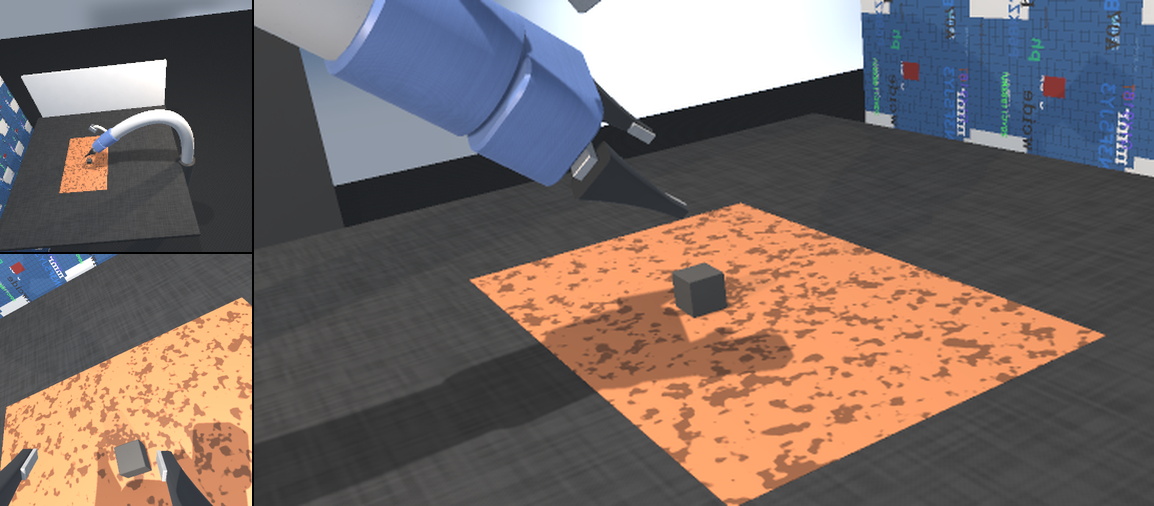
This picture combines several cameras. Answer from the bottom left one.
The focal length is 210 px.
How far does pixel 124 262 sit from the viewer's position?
1.372 ft

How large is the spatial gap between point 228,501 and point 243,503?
1.1 cm

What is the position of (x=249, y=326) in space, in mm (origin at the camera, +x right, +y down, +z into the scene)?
(145, -63, 247)

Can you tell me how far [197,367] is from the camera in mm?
242

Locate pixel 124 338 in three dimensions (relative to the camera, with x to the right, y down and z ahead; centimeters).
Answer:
(-0.3, -6.2, 30.7)

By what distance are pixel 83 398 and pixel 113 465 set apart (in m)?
0.10

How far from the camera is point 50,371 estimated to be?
32.4 cm

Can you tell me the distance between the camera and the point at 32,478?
9.39 inches

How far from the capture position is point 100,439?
0.772ft

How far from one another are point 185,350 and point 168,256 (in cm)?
22.0

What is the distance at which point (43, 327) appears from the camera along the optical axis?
396 millimetres

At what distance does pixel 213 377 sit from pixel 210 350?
38 millimetres

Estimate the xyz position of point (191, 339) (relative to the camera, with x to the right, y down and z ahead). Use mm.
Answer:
(84, -52, 265)

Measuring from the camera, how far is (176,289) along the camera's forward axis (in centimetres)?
32.4

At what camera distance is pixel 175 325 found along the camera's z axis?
0.941 ft

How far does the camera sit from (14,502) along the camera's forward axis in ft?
0.76
